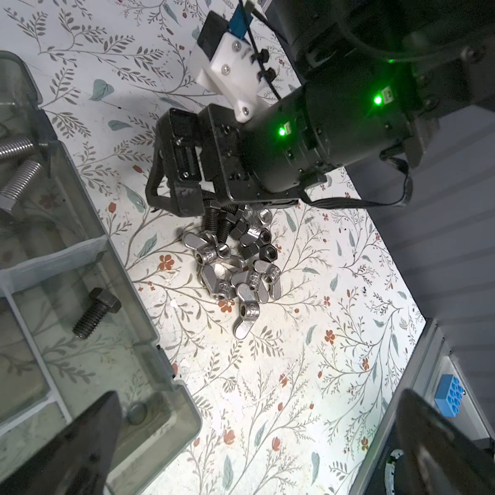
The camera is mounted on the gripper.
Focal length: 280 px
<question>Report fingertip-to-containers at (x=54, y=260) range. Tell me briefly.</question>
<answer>About 7 inches straight-line.</answer>
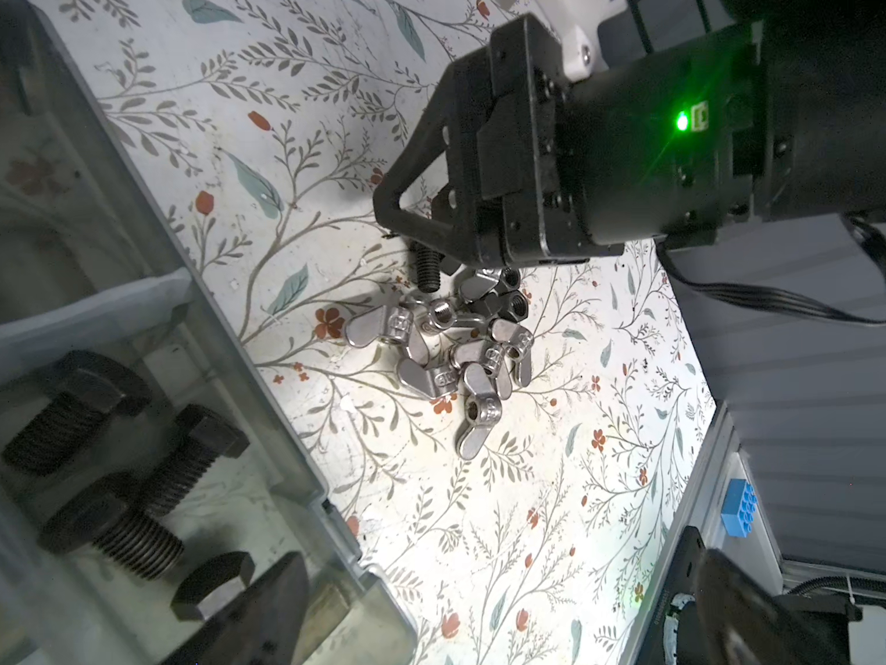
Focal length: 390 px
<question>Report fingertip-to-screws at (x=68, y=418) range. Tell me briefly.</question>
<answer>About 5 inches straight-line.</answer>
